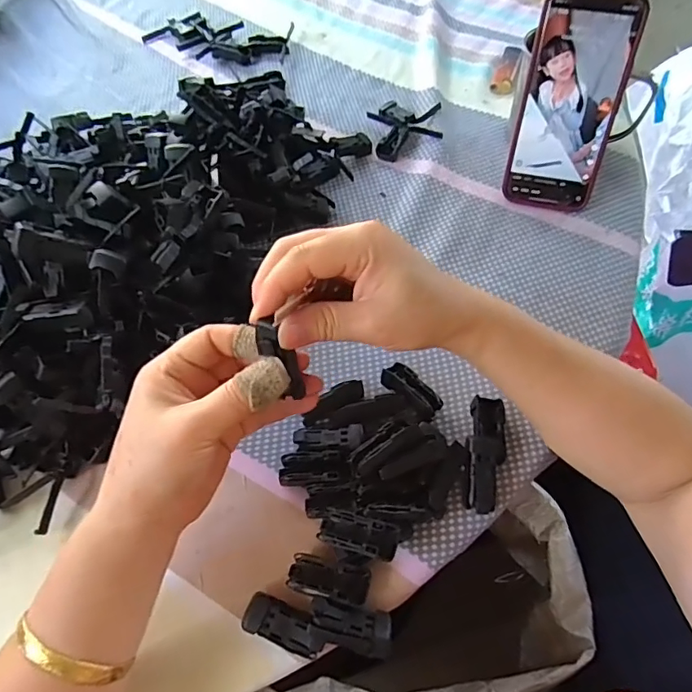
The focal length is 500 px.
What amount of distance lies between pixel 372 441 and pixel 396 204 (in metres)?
0.245

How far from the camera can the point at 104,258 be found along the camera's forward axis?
0.324m

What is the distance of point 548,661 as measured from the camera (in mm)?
492

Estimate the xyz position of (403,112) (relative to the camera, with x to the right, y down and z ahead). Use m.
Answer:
(0.059, -0.236, 0.517)

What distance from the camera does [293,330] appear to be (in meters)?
0.250

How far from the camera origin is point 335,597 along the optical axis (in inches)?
10.89

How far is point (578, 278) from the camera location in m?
0.407

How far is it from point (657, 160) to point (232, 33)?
0.873 metres

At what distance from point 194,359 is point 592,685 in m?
0.456

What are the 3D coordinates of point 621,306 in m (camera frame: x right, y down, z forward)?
(0.223, -0.031, 0.397)

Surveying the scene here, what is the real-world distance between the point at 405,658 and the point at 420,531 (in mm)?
439

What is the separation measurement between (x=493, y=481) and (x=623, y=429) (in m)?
0.088

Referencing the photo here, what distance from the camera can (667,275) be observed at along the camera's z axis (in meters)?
0.793

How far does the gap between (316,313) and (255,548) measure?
6.20 inches

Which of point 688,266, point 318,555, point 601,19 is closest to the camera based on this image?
point 318,555

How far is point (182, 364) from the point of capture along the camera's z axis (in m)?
0.263

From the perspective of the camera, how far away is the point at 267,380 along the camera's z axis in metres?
0.249

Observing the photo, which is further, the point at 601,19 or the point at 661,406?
the point at 601,19

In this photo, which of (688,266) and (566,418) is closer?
(566,418)

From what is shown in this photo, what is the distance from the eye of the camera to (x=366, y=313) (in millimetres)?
255

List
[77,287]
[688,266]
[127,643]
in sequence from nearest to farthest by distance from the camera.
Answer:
1. [127,643]
2. [77,287]
3. [688,266]

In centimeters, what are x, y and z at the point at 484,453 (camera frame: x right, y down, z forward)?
(8.8, 6.8, 31.3)

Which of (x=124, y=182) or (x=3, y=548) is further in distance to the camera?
(x=124, y=182)
